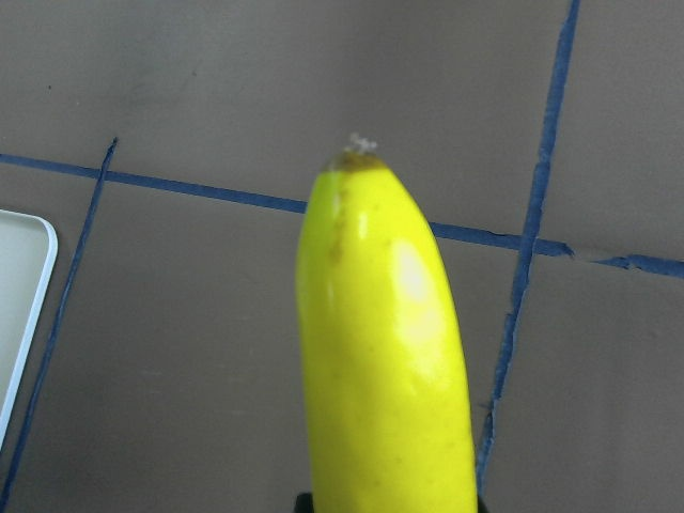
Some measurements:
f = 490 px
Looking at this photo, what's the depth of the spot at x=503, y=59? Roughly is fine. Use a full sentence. The spot at x=503, y=59 has a depth from the camera of 36 centimeters.
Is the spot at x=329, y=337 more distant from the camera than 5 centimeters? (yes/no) yes
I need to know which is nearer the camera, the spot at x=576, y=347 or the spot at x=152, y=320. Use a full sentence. Comparing the spot at x=576, y=347 with the spot at x=152, y=320, the nearer to the camera is the spot at x=576, y=347.
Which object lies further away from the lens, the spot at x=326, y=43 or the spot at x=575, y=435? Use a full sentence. Of the spot at x=326, y=43 and the spot at x=575, y=435, the one farther from the camera is the spot at x=326, y=43.
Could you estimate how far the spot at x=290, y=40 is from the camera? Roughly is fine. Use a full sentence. In this image, the depth of the spot at x=290, y=40 is roughly 44 centimeters.
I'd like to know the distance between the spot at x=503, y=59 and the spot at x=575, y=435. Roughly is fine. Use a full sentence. The spot at x=503, y=59 and the spot at x=575, y=435 sit about 26 centimeters from each other.
